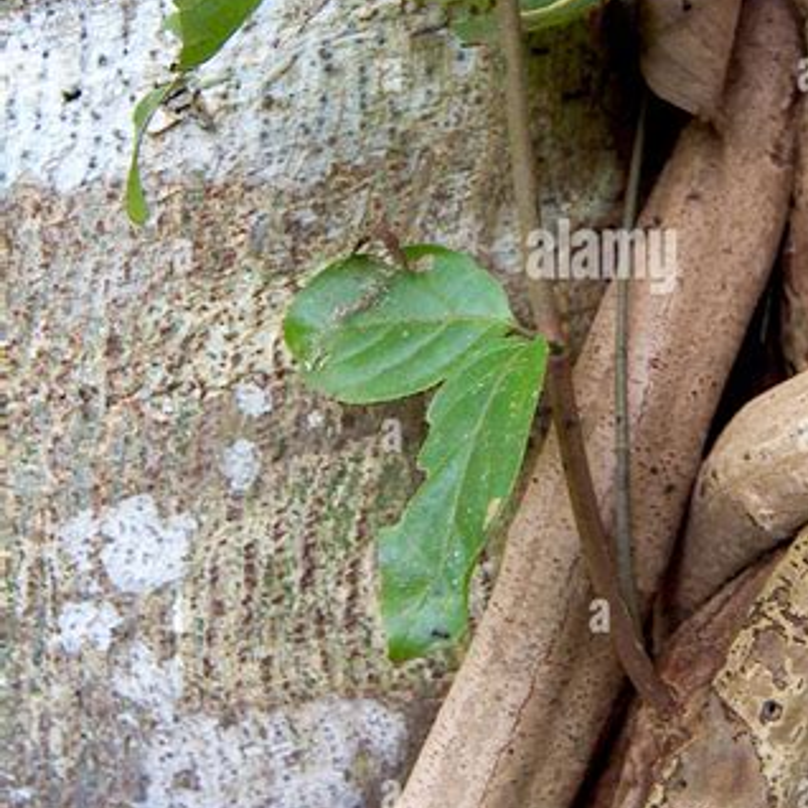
**please estimate depth for the thin vine stem at (626, 372)**
75.5 cm

**In this picture, how far from the camera is point (448, 113)?**
75.3 cm

**Estimate the real-world distance between the thin vine stem at (626, 372) and the green leaf at (458, 491).**
11.1 cm

**Does the green leaf at (458, 491) sit beyond the 200 cm mark from the camera? Return a boolean.**
false

**How far does point (212, 705) lie from the point of view of this shot?**
75.9 cm

**I'd like the distance from the camera to point (478, 227).**
76.5 cm

